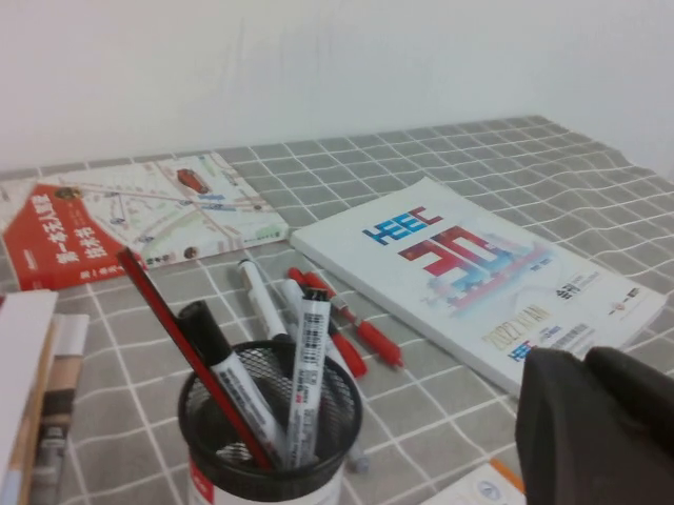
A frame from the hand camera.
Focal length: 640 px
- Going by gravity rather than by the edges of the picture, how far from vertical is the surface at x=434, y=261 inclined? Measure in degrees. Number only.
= 90
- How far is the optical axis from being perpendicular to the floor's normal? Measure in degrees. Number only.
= 32
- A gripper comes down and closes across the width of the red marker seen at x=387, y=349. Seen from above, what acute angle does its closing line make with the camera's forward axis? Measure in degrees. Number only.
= 54
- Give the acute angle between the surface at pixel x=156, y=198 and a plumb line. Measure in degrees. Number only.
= 89
